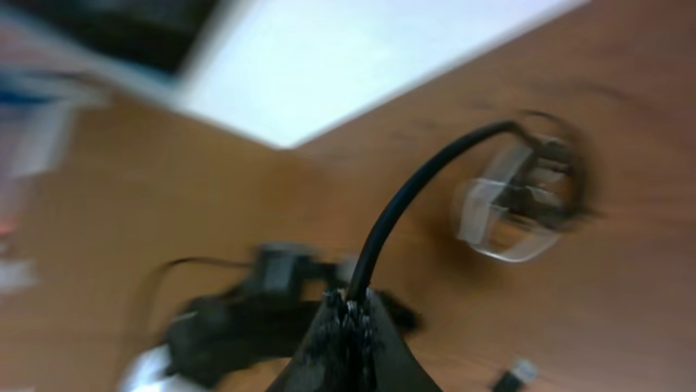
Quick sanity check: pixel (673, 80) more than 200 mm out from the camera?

yes

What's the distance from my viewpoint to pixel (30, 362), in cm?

75.4 cm

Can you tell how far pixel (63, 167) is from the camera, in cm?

83.9 cm

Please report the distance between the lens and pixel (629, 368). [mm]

360 mm

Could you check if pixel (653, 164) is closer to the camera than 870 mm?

yes

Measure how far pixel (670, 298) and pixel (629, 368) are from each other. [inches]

3.2 in

